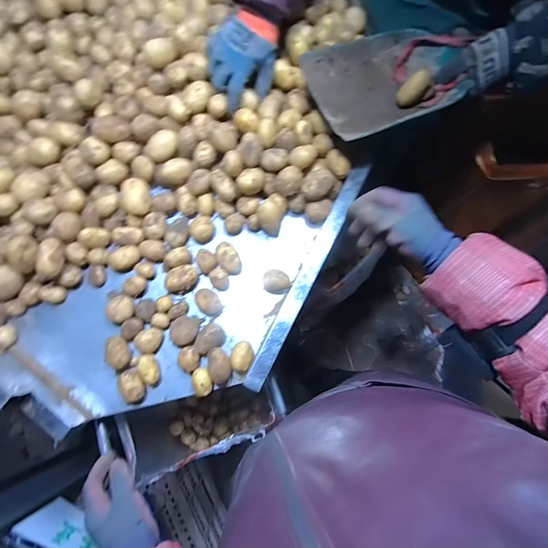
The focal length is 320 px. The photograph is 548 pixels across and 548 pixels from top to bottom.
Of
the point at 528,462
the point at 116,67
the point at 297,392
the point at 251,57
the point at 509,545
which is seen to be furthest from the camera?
the point at 297,392

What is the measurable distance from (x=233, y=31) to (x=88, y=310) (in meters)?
0.497

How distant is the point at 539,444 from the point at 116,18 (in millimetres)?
820

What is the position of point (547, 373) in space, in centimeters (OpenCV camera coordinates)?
(25.4, 9.3, 29.8)

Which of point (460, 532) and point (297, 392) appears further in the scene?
point (297, 392)

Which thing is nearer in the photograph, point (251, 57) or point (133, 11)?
point (251, 57)

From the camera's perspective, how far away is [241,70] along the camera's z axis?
0.503 m

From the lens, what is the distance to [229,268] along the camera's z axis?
50.6cm

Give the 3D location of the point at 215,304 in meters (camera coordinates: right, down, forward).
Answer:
(-0.092, 0.048, 0.494)

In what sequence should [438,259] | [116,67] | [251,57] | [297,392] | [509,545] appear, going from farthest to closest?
[297,392]
[116,67]
[251,57]
[438,259]
[509,545]

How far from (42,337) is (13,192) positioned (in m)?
0.230

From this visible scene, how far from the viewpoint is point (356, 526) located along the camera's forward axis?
17.3cm

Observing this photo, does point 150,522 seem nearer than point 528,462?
No

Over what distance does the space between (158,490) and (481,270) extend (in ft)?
2.995

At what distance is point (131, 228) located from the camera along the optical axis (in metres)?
0.522

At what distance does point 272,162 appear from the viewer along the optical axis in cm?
50.7

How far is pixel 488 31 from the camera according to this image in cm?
48.2

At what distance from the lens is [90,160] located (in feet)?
1.647

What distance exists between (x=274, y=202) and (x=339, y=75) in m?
0.235

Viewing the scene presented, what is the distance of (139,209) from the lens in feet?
1.680

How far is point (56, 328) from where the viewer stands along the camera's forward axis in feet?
1.634

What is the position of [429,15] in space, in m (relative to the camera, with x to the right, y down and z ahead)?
(0.243, -0.405, 0.500)
